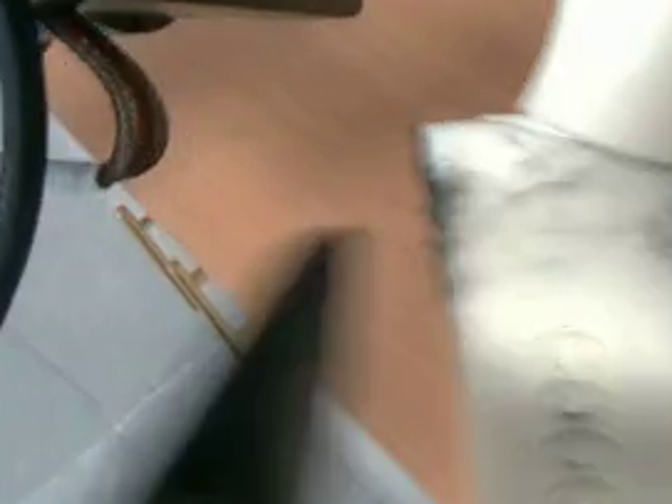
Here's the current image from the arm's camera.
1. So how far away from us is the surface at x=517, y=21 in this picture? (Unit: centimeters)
Depth: 58.4 cm.
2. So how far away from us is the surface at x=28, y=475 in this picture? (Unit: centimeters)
Depth: 133.2 cm.
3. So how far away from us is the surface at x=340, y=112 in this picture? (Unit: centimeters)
Depth: 57.5 cm.
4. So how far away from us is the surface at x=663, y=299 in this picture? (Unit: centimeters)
Depth: 10.4 cm.
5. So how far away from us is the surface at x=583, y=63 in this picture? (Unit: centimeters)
Depth: 10.8 cm.
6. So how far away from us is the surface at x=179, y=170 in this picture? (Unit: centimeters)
Depth: 58.0 cm.
